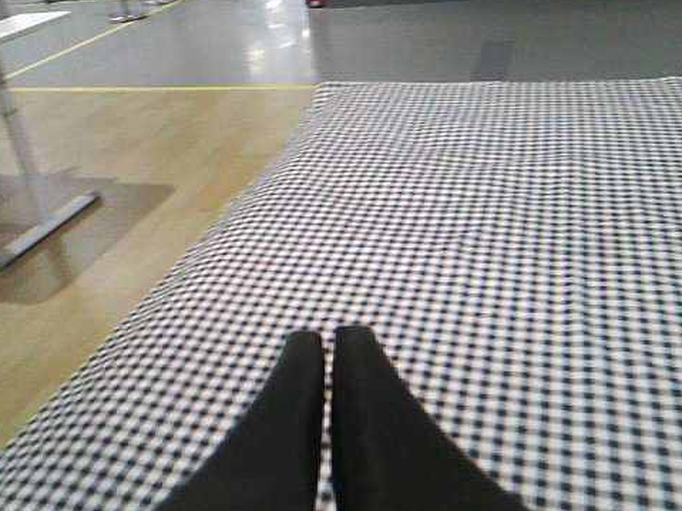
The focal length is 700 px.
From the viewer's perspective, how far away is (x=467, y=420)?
0.738m

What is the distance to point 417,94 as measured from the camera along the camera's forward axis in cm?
165.0

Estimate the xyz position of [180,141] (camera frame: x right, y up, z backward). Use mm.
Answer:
(-714, 505, -3074)

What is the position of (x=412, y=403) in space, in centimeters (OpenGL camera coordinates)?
(1.0, -2.2, -10.6)

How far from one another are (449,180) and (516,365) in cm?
49.7

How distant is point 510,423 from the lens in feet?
2.389

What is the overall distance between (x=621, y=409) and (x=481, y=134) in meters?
0.770

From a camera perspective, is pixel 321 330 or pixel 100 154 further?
pixel 100 154

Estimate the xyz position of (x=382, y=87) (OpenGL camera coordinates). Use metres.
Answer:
(0.103, 0.420, -1.731)

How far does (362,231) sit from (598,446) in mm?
521

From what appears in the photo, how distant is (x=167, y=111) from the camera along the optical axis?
11.410 ft

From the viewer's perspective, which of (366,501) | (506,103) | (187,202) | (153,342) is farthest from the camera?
(187,202)

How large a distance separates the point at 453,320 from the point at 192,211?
1.699 meters

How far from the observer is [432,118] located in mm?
1497

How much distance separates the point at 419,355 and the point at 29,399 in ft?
3.773

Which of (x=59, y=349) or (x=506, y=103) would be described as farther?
(x=59, y=349)

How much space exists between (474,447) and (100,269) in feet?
5.479

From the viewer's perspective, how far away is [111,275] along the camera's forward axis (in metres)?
2.088

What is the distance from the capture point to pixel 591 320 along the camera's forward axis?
85.1 centimetres

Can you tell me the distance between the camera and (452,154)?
1326mm

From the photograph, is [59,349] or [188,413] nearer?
[188,413]

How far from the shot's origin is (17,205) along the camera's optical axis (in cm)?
261.5

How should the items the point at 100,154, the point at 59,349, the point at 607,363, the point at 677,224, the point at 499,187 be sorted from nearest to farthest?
the point at 607,363
the point at 677,224
the point at 499,187
the point at 59,349
the point at 100,154
